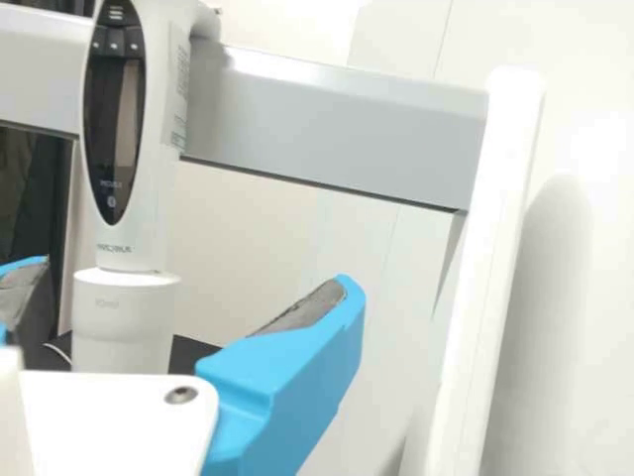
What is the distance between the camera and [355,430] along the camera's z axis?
32.4 centimetres

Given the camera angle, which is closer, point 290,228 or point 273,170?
point 273,170

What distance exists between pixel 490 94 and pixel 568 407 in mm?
137

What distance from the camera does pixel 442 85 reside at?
0.577 feet

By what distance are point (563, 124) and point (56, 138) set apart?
3.418 feet

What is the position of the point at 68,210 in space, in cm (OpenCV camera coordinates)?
(-57.7, -6.2, 99.9)

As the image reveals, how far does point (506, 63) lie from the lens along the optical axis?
238mm

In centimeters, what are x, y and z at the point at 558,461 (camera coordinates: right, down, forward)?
(10.3, 9.7, 19.0)

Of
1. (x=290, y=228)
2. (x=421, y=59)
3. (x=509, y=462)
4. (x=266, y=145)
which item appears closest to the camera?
(x=266, y=145)

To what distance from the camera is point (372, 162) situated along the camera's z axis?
0.574ft

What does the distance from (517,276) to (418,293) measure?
6.7 centimetres

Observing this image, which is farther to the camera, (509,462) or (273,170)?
(509,462)

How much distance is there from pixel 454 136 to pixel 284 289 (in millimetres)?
837

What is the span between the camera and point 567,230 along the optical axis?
197 mm

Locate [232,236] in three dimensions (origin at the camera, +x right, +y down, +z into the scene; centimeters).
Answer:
(-20.5, -0.3, 99.5)

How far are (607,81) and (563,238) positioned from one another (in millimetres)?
69

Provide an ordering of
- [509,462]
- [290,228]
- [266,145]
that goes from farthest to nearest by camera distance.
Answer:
[290,228]
[509,462]
[266,145]

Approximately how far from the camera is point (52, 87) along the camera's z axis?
0.597 feet

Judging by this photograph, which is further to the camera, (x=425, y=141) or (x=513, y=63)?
(x=513, y=63)

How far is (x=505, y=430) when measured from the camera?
21.6 centimetres

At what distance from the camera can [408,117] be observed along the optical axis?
0.570 feet

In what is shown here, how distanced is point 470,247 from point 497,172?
0.102ft

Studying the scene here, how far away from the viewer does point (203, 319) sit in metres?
1.04
